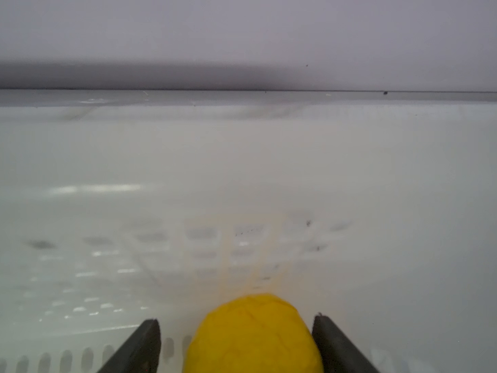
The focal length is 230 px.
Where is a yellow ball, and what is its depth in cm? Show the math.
Pixel: (253, 364)
Edge pixels: (187, 351), (318, 351)
Span in the image = 318 - 187 = 131 px
Physical span ≈ 4.4 cm
Distance = focal length * physical span / span in the image = 230 * 4.4 / 131 = 7.7 cm
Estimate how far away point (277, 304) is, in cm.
8.7
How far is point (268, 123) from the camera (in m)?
0.149
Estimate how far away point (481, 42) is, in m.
0.153
